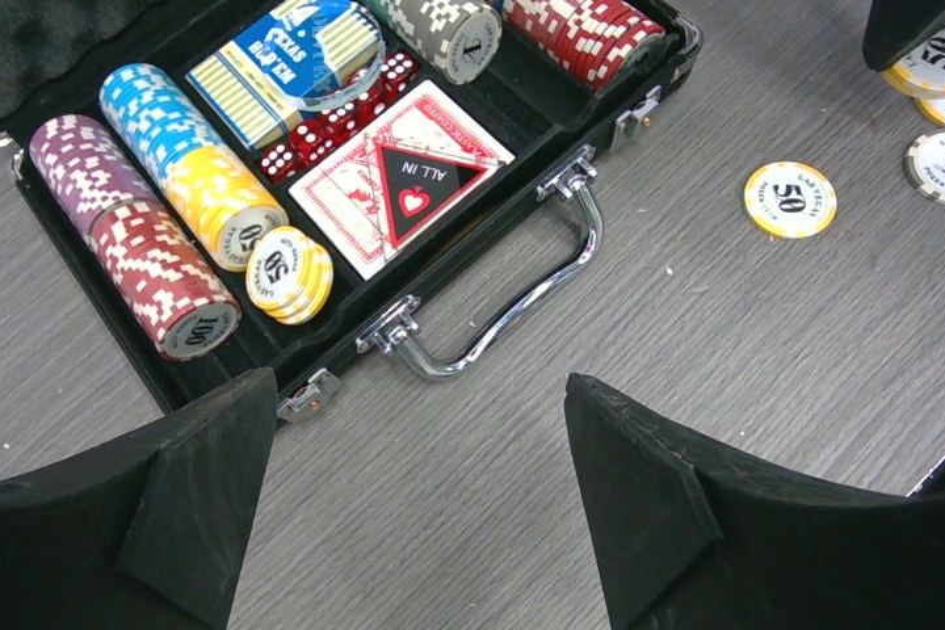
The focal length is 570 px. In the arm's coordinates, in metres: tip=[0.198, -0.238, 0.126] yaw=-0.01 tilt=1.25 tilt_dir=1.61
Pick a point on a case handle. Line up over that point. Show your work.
Case handle: pixel (389, 335)
Going straight down, the gripper lands at: (454, 447)
Error right in the picture: about -0.023 m
Error up in the picture: about 0.042 m
Picture right, in the arm's axes = (cos(yaw), sin(yaw)) = (cos(-0.01), sin(-0.01)) = (1.000, -0.010)
Picture up, in the arm's axes = (-sin(yaw), cos(yaw)) = (0.010, 1.000)
Move = error right * picture right + error up * picture up = -0.023 * (1.000, -0.010) + 0.042 * (0.010, 1.000) = (-0.023, 0.042) m
New position = tip + move = (0.198, -0.238) + (-0.023, 0.042) = (0.175, -0.196) m
Distance to move = sqrt((-0.023)^2 + 0.042^2) = 0.048 m
Lined up already (within 0.02 m)? 0.048 >= 0.02, so no
